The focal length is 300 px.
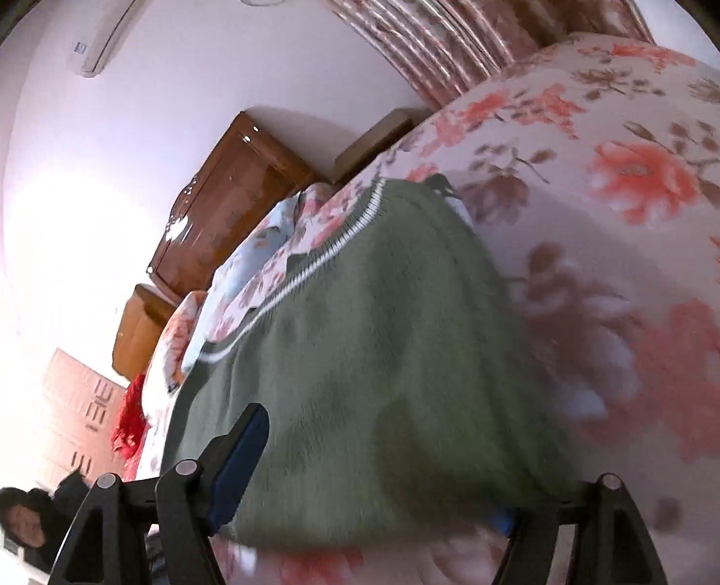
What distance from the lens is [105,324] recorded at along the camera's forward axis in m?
2.421

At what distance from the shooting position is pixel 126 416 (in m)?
1.813

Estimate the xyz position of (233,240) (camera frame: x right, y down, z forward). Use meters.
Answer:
(-0.807, -0.347, 1.787)

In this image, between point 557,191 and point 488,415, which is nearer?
point 488,415

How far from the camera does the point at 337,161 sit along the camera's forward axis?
1566 mm

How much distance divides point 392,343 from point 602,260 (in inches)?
4.28

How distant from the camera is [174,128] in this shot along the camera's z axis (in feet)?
4.516

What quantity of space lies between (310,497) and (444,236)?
0.150m

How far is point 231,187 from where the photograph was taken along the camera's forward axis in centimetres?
159.3

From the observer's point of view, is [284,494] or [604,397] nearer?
[604,397]

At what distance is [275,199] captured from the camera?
1.644 metres

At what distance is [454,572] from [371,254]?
17.5 centimetres

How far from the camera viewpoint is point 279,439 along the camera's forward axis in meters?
0.158

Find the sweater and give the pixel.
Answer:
(363, 335)

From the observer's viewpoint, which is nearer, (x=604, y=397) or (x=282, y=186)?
(x=604, y=397)

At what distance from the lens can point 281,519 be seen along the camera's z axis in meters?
0.126

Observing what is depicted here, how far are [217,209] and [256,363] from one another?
1759 mm

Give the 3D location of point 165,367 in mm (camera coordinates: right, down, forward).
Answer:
(-861, 308, 1097)
